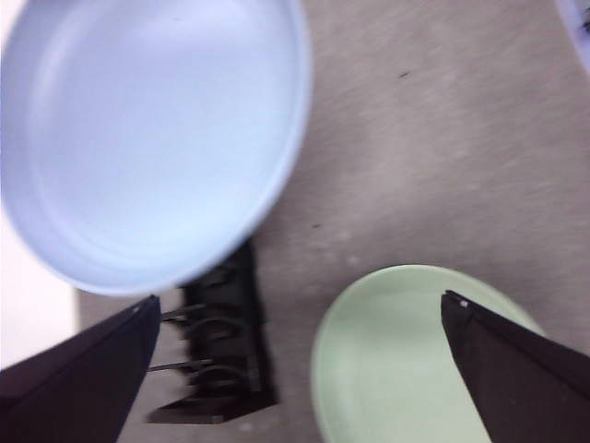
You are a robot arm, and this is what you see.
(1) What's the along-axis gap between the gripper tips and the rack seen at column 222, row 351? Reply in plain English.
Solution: Still 0.261 meters.
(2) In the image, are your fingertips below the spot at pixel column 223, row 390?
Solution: No.
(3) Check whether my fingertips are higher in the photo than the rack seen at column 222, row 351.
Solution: Yes.
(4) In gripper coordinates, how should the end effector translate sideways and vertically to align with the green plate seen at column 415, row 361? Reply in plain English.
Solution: It's 0.093 meters right and 0.155 meters down.
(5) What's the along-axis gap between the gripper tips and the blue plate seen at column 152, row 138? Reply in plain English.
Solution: Still 0.149 meters.
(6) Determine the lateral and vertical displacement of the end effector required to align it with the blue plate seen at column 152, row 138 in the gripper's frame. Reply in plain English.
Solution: The gripper should go 0.093 meters left and 0.029 meters up.
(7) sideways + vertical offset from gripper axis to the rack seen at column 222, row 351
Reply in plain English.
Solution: The sideways and vertical offset from the gripper's axis to the rack seen at column 222, row 351 is 0.086 meters left and 0.218 meters down.
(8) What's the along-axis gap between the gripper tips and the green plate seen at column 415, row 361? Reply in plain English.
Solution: Still 0.167 meters.
